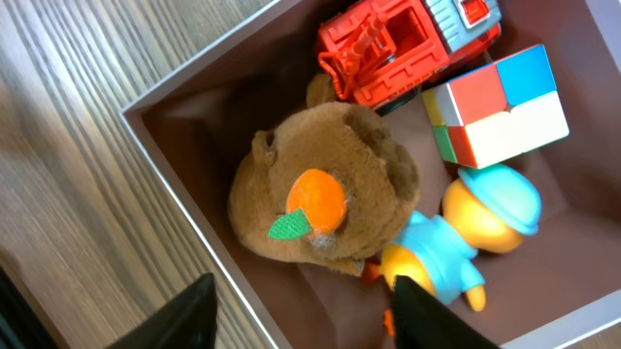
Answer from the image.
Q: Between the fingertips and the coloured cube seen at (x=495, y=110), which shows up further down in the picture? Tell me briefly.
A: The fingertips are further down in the picture.
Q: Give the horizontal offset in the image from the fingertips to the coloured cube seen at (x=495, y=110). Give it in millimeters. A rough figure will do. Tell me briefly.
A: I'd say 96 millimeters right.
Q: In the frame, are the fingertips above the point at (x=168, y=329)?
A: Yes.
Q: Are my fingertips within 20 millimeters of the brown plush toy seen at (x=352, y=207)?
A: no
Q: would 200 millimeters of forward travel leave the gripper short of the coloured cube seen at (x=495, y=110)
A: no
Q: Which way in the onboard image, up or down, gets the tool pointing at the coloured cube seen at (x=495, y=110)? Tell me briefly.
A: Shift up.
